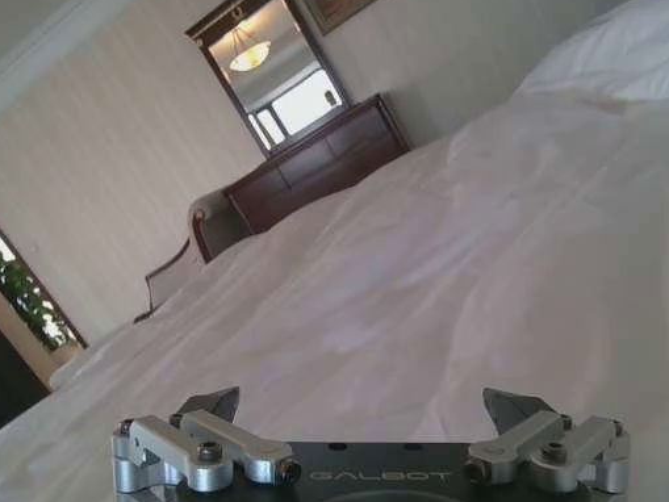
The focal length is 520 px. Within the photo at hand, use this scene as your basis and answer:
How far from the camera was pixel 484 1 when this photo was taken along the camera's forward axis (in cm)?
316.2

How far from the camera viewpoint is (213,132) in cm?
368.7

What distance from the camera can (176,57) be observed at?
11.746ft

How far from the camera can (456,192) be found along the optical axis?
68.0 cm

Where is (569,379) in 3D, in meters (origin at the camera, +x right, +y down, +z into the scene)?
(0.108, 0.059, 0.233)

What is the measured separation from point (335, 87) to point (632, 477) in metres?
3.461

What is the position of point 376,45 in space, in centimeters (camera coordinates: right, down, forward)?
(26.8, -130.5, 334.3)

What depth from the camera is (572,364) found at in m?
0.241

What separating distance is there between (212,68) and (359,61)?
987 millimetres

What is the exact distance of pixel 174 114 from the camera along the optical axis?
3700mm

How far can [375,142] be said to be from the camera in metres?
3.037

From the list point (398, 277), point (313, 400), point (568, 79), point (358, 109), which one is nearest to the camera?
point (313, 400)

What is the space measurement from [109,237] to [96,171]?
51.6 cm

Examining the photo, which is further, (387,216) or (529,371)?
(387,216)

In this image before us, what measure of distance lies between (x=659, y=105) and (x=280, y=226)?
106.0 cm

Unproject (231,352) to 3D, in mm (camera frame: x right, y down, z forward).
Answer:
(-113, 112, 561)

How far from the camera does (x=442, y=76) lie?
3.324 meters

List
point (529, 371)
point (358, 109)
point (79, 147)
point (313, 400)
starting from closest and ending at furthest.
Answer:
point (529, 371)
point (313, 400)
point (358, 109)
point (79, 147)

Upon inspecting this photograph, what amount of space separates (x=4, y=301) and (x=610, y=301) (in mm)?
5476

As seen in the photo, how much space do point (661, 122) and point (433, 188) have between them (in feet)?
1.039

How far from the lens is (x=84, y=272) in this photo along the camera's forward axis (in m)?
4.222

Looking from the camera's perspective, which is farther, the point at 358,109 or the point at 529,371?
the point at 358,109

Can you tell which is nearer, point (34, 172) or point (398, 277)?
point (398, 277)
